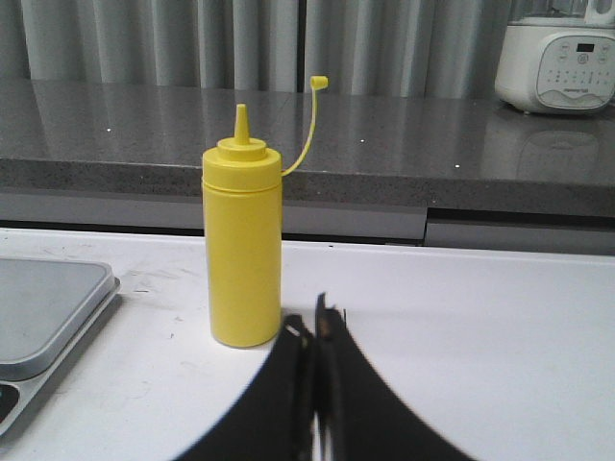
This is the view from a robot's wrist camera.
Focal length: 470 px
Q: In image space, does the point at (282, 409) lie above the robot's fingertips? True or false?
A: false
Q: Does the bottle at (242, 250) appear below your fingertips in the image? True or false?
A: false
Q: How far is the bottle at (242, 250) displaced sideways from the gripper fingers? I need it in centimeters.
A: left: 5.3
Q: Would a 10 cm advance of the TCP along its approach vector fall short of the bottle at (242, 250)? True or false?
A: true
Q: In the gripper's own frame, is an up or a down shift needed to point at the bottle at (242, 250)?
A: down
